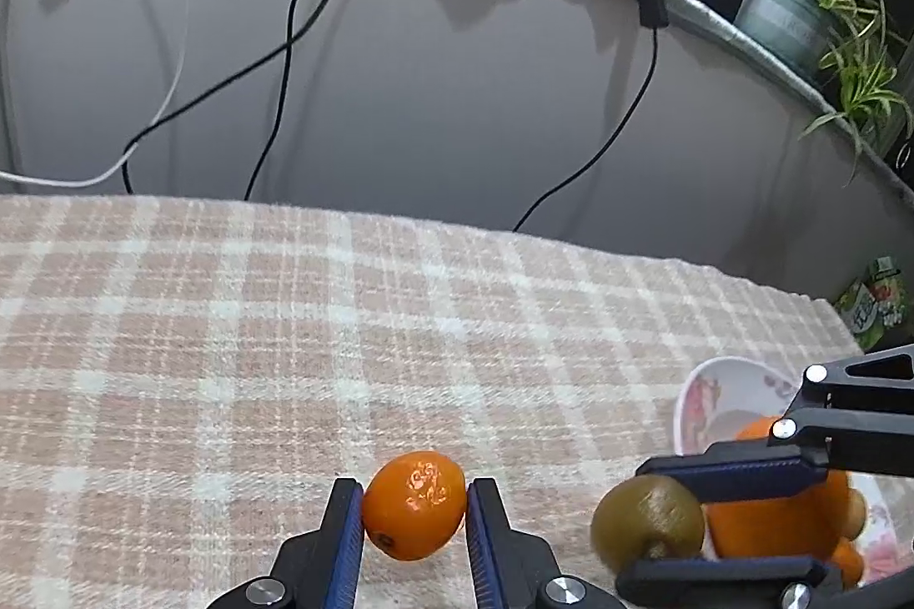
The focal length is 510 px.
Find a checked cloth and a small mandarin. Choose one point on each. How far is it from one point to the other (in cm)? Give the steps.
Checked cloth: pixel (175, 351), depth: about 17.6 cm
Small mandarin: pixel (414, 505), depth: about 11.5 cm
Gap in the image plane: about 9.6 cm
Depth gap = 17.6 - 11.5 = 6.1 cm
Total distance = sqrt(gap in the image plane^2 + depth gap^2) = sqrt(9.6^2 + 6.1^2) = 11.4 cm
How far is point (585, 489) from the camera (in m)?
0.192
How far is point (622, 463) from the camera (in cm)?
20.7
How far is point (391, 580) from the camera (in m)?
0.147
